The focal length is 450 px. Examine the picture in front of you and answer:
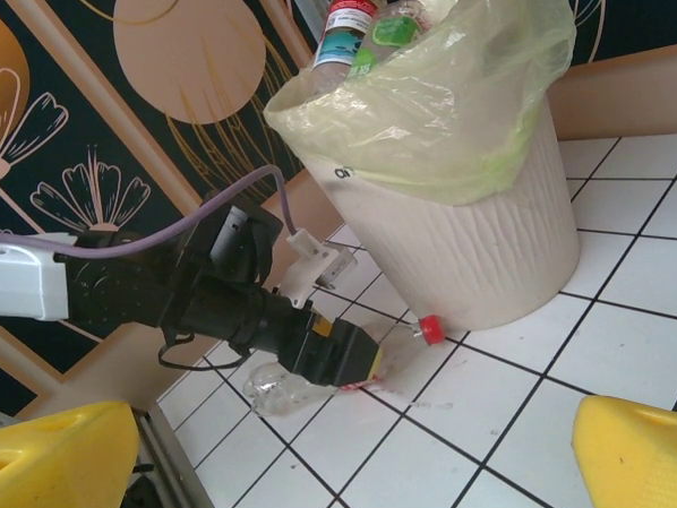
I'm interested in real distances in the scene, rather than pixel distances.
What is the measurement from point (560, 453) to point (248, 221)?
311 millimetres

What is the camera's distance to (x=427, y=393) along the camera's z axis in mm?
456

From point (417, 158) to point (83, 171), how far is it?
0.57 m

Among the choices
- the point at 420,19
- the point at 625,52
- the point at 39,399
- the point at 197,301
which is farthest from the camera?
the point at 39,399

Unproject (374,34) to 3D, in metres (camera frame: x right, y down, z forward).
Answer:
(0.033, -0.204, 0.416)

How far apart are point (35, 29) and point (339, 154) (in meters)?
0.55

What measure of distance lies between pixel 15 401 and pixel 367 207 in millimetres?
633

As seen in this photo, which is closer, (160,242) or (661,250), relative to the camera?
(160,242)

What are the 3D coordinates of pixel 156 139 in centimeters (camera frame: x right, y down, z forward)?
(-30.0, -18.9, 74.0)

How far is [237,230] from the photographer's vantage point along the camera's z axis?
1.217 feet

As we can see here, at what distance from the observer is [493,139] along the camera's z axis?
0.33 meters

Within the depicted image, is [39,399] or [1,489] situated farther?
[39,399]

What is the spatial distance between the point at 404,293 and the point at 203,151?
0.48 m

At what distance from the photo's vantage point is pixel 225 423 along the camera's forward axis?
0.58 meters

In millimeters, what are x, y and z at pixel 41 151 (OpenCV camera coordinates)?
(-433, -150, 651)

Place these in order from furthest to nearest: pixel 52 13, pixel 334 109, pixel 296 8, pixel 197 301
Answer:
pixel 296 8 → pixel 52 13 → pixel 197 301 → pixel 334 109

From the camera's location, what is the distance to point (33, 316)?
0.33 meters

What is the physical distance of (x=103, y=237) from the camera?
340 mm

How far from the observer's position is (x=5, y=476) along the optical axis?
0.06 m

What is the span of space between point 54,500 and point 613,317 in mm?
458

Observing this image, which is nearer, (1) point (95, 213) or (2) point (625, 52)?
(2) point (625, 52)

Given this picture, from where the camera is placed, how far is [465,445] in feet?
1.28

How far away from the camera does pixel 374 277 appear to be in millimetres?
670
